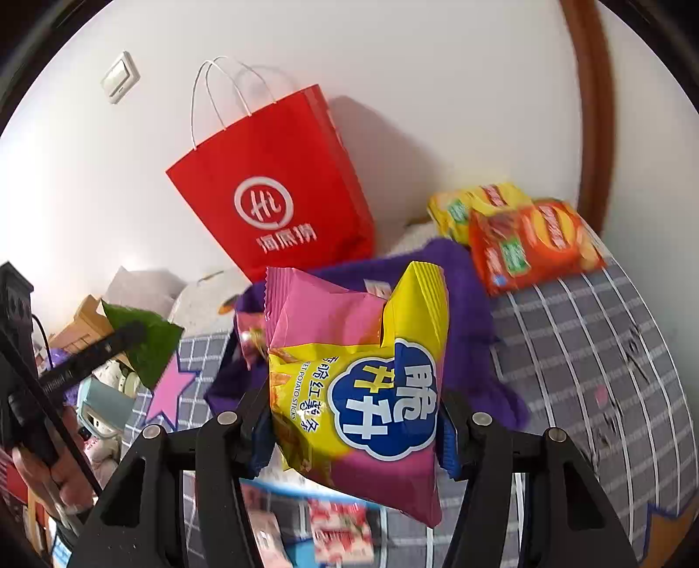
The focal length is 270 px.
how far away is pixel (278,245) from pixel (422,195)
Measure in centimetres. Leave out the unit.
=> 26.0
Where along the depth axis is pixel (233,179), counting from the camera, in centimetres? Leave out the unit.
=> 29.9
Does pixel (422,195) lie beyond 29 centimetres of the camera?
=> Yes.
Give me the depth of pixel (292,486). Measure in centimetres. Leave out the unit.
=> 18.5
